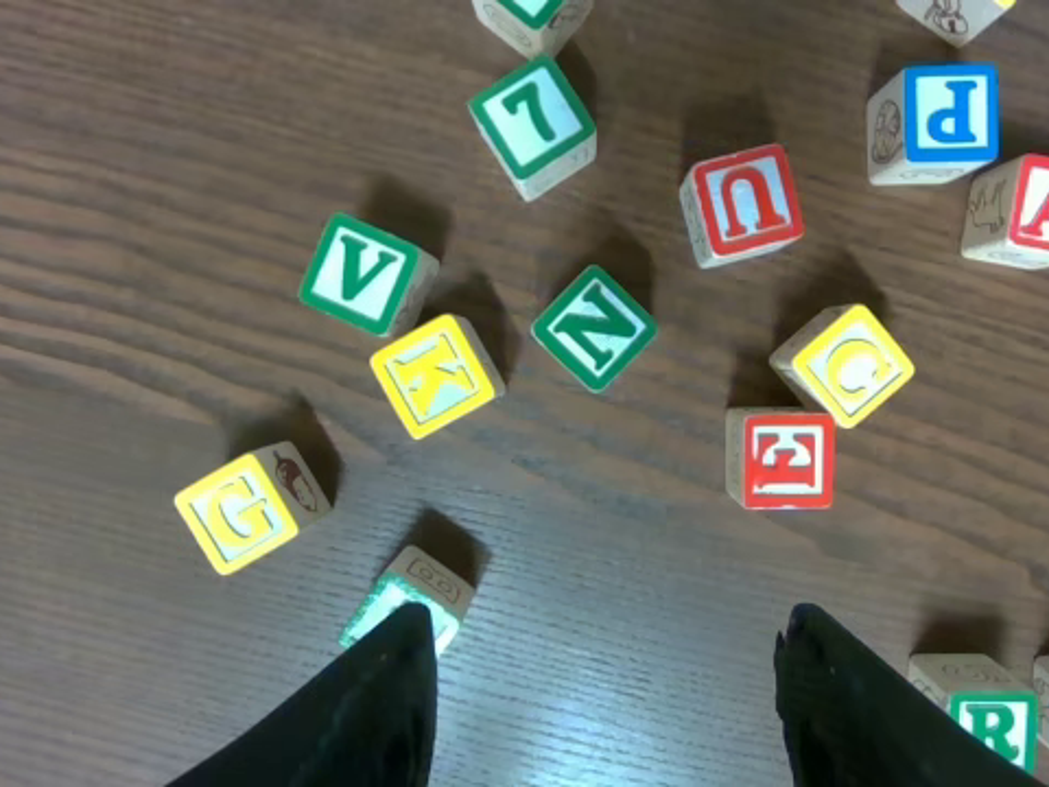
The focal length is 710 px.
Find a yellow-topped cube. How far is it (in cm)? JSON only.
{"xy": [250, 506], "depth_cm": 22.1}
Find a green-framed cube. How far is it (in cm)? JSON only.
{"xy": [593, 326], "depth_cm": 22.1}
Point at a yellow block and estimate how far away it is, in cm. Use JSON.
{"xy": [851, 363], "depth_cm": 22.3}
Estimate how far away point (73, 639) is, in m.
0.253
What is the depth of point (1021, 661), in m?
0.262
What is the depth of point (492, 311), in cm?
25.0
